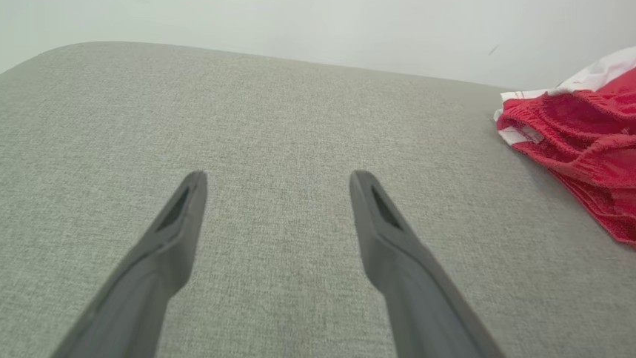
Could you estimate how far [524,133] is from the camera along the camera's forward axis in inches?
11.56

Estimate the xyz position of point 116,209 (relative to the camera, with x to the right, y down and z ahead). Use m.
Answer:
(-0.110, 0.017, 0.187)

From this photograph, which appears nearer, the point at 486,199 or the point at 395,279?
the point at 395,279

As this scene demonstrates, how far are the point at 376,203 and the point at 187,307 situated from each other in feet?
0.355

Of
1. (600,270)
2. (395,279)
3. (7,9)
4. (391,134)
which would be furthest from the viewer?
(7,9)

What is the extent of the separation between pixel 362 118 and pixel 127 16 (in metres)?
0.440

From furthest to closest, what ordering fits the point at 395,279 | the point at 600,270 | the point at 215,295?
the point at 600,270, the point at 215,295, the point at 395,279

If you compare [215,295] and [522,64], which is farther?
[522,64]

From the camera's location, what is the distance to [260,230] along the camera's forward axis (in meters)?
0.192

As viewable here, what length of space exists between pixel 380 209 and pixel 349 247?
0.104m

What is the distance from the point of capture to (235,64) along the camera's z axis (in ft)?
1.174

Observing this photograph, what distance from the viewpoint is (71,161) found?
0.681ft

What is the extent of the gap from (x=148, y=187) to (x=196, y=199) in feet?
0.418

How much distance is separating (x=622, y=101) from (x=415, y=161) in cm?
14.3

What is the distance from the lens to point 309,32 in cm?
54.1

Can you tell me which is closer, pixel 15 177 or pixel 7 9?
pixel 15 177

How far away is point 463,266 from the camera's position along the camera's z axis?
7.80 inches

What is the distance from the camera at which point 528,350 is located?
6.82 inches

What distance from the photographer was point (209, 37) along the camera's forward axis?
0.535 m

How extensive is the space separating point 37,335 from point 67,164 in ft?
0.355

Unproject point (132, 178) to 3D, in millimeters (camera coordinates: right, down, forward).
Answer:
(-111, 0, 205)

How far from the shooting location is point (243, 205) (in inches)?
7.95

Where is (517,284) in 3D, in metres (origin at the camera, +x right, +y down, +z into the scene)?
(0.098, 0.052, 0.196)
